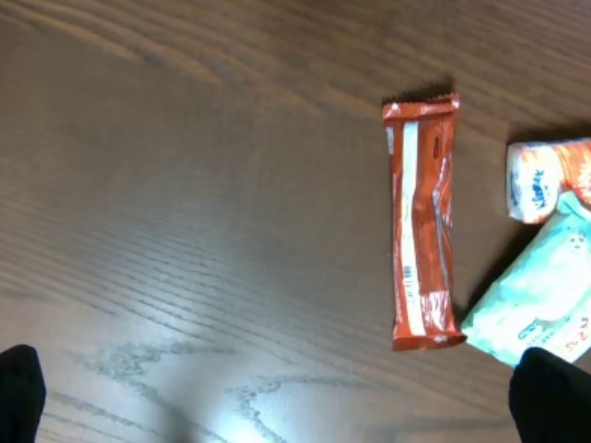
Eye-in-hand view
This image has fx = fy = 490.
[INFO] measured fingertip distance to the pale green packet: 296 millimeters.
